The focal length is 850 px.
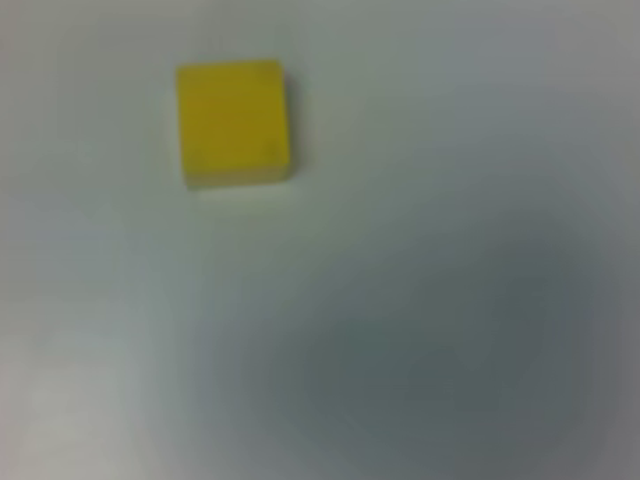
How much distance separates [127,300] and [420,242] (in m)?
0.121

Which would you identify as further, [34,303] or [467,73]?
[467,73]

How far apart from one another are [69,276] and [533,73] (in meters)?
0.213

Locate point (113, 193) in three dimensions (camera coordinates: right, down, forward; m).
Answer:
(-0.084, -0.019, 0.340)

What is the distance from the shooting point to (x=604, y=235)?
0.363 m

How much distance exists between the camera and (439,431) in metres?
0.342

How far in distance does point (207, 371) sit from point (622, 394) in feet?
0.548

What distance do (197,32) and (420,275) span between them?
138 mm

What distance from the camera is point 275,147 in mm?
310

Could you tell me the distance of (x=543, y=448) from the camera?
1.135 ft

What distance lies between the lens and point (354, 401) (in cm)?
33.9

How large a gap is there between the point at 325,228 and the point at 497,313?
0.078 metres

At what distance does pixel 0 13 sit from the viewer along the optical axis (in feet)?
1.139

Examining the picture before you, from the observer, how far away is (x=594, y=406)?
0.351 m

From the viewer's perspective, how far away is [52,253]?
333 millimetres

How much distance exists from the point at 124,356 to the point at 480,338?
0.142 meters

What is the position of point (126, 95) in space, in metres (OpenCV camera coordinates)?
(-0.080, -0.060, 0.348)

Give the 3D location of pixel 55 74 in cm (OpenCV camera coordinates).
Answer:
(-10.9, -6.8, 34.5)

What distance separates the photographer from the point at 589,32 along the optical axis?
1.238ft
